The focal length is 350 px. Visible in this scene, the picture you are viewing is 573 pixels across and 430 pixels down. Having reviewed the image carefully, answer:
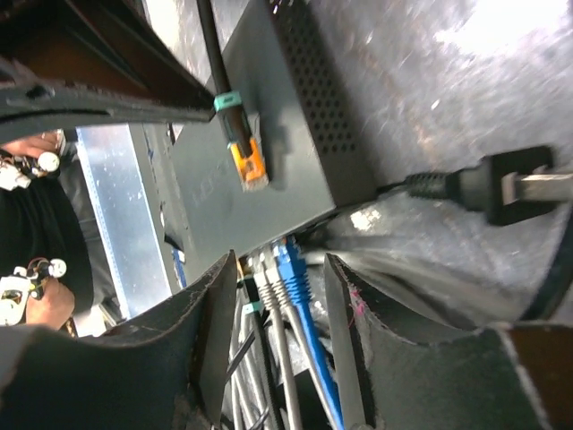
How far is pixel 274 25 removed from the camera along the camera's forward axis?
142mm

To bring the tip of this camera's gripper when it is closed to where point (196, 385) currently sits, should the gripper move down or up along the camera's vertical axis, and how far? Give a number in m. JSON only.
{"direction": "down", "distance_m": 0.019}

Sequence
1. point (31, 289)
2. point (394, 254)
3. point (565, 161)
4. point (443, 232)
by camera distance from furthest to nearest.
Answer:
point (31, 289)
point (394, 254)
point (443, 232)
point (565, 161)

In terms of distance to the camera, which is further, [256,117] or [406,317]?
[256,117]

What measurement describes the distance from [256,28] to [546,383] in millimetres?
156

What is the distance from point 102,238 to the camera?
766 mm

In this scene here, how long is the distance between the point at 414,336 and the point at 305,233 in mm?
127

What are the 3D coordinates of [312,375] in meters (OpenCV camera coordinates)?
(0.014, 0.081, 0.176)

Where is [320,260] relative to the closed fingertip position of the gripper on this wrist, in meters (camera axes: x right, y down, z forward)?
(0.020, 0.001, 0.027)

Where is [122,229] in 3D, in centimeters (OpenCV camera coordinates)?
(-27.3, 2.3, 58.6)

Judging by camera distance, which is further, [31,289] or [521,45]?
[31,289]

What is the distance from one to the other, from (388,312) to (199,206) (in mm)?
181

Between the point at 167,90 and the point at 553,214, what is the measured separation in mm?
166

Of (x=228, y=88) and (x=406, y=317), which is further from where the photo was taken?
(x=228, y=88)

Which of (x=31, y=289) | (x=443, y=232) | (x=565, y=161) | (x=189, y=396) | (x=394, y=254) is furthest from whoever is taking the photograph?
(x=31, y=289)

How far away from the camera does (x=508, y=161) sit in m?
0.093

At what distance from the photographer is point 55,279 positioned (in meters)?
0.804

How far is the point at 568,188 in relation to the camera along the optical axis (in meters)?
0.081

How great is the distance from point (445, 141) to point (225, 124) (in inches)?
3.61

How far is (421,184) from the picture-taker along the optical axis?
126 mm

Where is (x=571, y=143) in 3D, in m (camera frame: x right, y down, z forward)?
(0.080, -0.020, 0.097)

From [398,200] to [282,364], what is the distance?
111 mm

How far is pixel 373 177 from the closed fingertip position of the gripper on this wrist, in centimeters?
5.6

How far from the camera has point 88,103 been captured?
0.152 metres

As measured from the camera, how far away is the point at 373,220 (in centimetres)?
16.1

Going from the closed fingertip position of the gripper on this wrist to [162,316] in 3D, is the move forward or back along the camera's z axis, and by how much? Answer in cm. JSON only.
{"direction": "back", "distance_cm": 6.5}

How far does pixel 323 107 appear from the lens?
144mm
